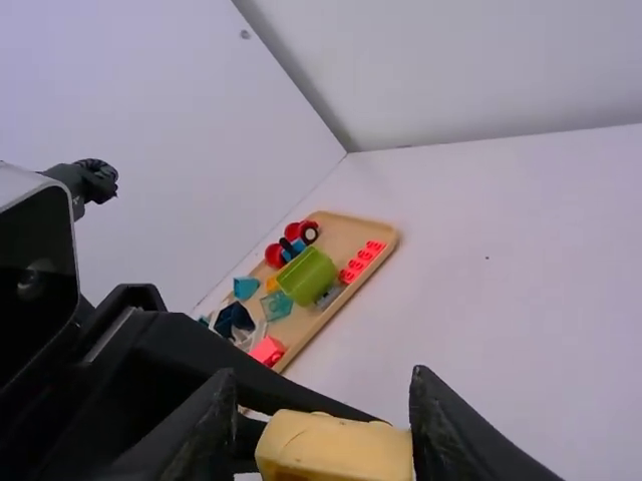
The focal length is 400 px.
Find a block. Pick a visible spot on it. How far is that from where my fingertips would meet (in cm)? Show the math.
Where the fingertips would meet: pixel (325, 389), depth ≈ 9.5 cm
Block: pixel (277, 305), depth ≈ 49.7 cm
Ahead = object depth - fingertip depth = 49.7 - 9.5 = 40.2 cm
Right of the fingertips ≈ -5.7 cm
Down from the fingertips ≈ 4.1 cm
Straight-line distance = sqrt(ahead^2 + right^2 + down^2) = sqrt(40.2^2 + (-5.7)^2 + 4.1^2) = 40.8 cm
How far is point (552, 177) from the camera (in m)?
0.372
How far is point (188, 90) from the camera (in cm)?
69.3
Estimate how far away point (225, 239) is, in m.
0.753
